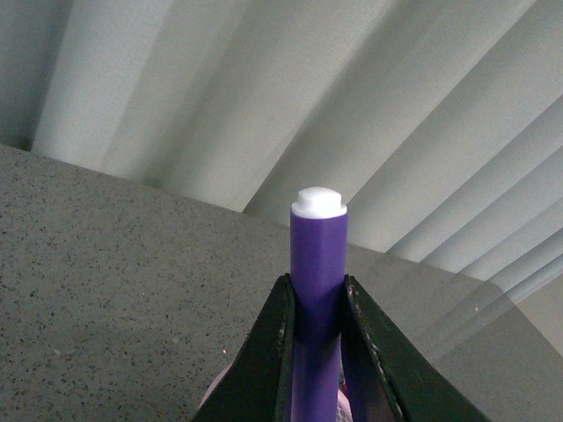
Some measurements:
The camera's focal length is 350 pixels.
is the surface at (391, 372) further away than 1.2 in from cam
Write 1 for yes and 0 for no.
1
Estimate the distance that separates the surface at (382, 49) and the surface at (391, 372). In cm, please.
39.9 cm
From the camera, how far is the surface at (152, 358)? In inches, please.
9.3 in
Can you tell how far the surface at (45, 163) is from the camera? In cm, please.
30.5 cm
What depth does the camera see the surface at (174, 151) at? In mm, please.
398 mm
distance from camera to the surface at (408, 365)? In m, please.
0.066 m
